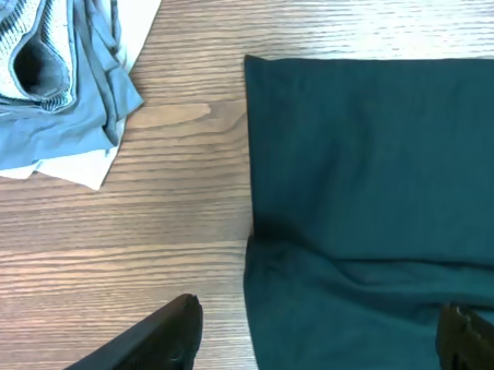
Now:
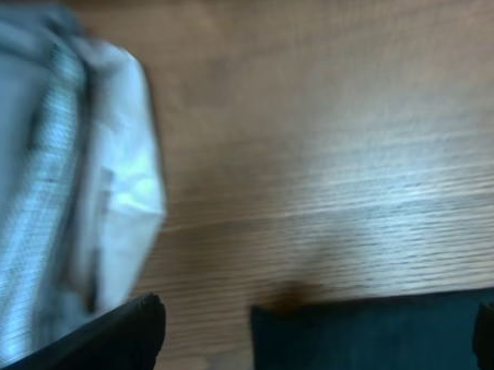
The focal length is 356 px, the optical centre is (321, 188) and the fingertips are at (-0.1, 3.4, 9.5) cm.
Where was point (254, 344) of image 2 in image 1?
[246, 90]
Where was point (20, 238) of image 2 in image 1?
out of view
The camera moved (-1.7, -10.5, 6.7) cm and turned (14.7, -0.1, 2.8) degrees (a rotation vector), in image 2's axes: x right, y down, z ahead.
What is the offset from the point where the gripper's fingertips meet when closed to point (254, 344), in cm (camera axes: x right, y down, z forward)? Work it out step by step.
In image 1: (246, 90)
Lens distortion: small
Corrected for the turn = (246, 90) rotated by (-14.7, 0.1, -2.8) degrees = (247, 187)
Disparity in y = 187 - 344 = -157 px
Pixels from centre = 187 - 188 = -1 px
Depth = (focal length × move down - pixels from centre × move ahead) / disparity = (356 × (-10.5) - (-1) × 6.7) / (-157) = (-3738 - (-6.7)) / (-157) = -3731.3 / (-157) = 23.8 cm
Right of the camera = (x - centre x) × depth / focal length = (254 - 321) × 23.8 / 356 = -4.5 cm
Down from the camera = (y - centre y) × depth / focal length = (344 - 188) × 23.8 / 356 = 10.4 cm
From the fingertips = (right, down, depth) - fingertips = (-4.5, 10.4, 23.8) - (-0.1, 3.4, 9.5) = (-4.4, 7.0, 14.3) cm
Would the fingertips close on that exact spot? no
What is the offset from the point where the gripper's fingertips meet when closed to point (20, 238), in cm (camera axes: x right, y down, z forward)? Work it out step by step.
In image 1: out of view, so can't triangulate
Depth ≈ 16.1 cm
Right of the camera ≈ -13.8 cm
Down from the camera ≈ 2.3 cm
From the fingertips = (right, down, depth) - fingertips = (-13.8, 2.3, 16.1) - (-0.1, 3.4, 9.5) = (-13.7, -1.1, 6.6) cm
Would the fingertips close on that exact spot? no
